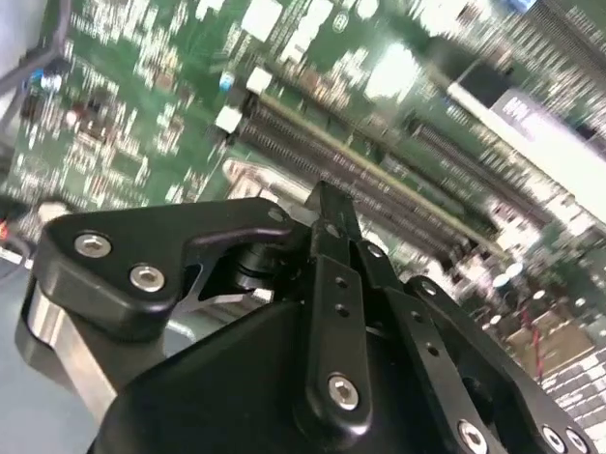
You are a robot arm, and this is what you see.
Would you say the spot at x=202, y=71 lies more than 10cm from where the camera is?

Yep

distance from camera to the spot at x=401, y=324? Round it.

I'd say 9cm.

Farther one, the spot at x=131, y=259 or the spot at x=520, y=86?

I think the spot at x=520, y=86.

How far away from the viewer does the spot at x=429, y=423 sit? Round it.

Its depth is about 7cm.

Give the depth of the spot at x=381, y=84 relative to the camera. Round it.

It's roughly 17cm from the lens.

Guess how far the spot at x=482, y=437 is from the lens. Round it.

About 7cm from the camera.

